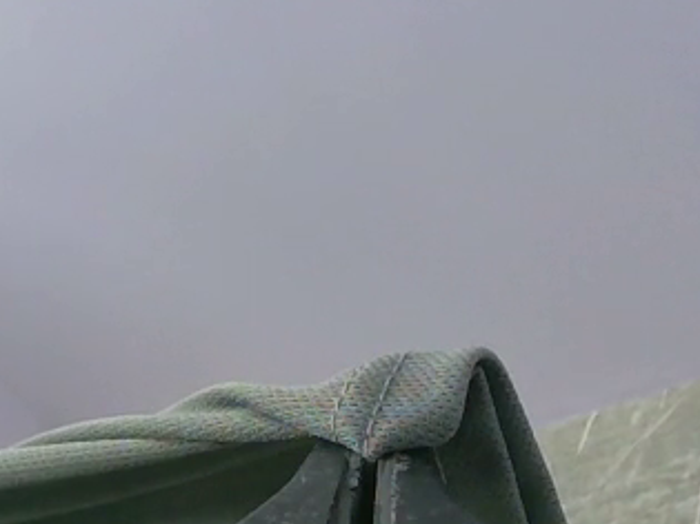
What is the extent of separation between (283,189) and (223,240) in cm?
10.0

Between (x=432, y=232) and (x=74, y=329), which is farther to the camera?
(x=74, y=329)

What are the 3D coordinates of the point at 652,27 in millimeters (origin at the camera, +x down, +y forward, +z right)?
(-190, 708, 246)

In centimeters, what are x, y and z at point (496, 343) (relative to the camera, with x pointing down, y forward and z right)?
(8.7, 92.4, 15.7)

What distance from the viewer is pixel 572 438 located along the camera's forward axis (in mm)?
921

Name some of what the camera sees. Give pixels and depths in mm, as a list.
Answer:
- cloth (392, 398): 134 mm

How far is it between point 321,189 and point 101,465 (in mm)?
709

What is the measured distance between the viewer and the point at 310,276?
932 millimetres

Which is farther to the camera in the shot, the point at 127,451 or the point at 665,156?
the point at 665,156

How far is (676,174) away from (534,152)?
0.421ft

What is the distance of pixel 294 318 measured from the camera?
970 millimetres

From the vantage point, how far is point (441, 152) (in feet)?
2.676

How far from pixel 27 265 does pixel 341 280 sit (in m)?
0.368

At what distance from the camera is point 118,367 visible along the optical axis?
108.1 centimetres

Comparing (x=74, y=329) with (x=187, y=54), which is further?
(x=74, y=329)

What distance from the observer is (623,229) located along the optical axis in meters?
0.815

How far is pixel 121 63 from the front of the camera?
0.845 metres

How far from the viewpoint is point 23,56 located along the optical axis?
0.867m
